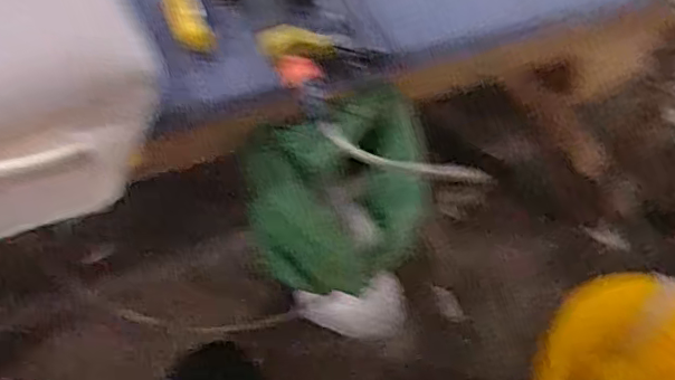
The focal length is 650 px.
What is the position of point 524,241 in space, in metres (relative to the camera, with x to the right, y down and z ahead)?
(0.467, 0.130, 1.622)

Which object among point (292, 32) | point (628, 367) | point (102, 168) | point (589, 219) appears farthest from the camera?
point (589, 219)

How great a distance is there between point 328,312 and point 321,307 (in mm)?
17

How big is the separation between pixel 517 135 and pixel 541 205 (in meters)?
0.22

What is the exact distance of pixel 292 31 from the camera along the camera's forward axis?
628 mm

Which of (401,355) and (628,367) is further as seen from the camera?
(401,355)

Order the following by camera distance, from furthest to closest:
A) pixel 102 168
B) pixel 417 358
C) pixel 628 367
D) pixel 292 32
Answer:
pixel 417 358 → pixel 628 367 → pixel 292 32 → pixel 102 168

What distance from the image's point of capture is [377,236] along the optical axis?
2.863ft

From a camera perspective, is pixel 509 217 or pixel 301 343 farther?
pixel 509 217

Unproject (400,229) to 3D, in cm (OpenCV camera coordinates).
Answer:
(8.4, 5.3, 86.9)

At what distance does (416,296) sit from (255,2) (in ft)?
2.35

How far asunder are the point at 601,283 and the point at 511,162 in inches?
22.00

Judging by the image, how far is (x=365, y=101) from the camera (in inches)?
28.93

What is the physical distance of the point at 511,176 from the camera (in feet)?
5.05

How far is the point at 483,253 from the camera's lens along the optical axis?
1658 mm

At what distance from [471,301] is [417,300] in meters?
0.27

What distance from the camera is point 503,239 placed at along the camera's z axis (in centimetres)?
163.3

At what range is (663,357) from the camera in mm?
1112

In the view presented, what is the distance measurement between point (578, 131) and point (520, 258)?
37.6cm

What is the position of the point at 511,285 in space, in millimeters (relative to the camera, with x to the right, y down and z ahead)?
(445, 245, 1665)

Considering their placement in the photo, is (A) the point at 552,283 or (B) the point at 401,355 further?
(A) the point at 552,283

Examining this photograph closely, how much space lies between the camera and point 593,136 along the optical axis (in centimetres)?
144.8

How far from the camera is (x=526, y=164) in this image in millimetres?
1507
